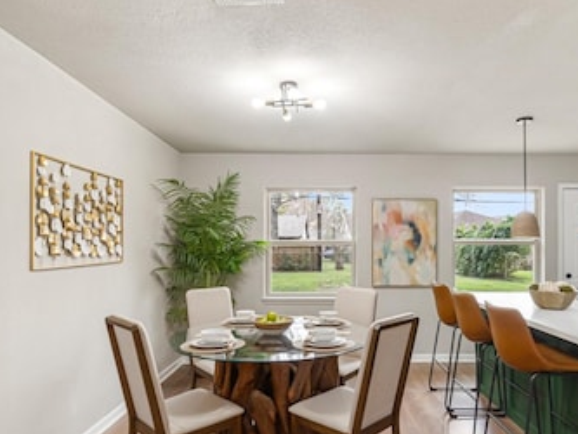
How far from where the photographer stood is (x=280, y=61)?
2621 millimetres

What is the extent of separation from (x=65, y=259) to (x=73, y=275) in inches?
5.8

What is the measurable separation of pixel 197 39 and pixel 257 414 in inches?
78.7

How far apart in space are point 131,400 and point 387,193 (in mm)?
3558

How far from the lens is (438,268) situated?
15.9 feet

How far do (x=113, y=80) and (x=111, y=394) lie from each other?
224 cm

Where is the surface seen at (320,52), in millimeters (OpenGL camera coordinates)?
(186, 882, -2494)

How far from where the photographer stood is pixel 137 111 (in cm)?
367

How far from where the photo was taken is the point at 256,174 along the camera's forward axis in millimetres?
5068

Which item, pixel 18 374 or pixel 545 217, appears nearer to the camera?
pixel 18 374

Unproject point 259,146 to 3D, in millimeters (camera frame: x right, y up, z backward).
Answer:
(-284, 714, -4775)

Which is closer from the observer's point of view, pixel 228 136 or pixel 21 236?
pixel 21 236

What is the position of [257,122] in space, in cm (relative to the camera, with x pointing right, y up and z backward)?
(-24, 78, -386)

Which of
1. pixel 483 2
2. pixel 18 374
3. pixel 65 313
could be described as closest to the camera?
pixel 483 2

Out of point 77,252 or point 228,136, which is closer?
point 77,252

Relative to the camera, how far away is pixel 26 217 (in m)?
2.50

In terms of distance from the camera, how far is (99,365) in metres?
3.20

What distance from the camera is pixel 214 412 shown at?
225 cm

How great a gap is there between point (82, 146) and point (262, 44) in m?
1.46

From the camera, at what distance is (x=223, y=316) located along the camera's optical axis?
142 inches

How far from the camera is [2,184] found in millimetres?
2329

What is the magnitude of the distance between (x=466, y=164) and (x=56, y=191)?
409 cm

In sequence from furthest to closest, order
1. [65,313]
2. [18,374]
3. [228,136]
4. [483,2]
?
[228,136]
[65,313]
[18,374]
[483,2]
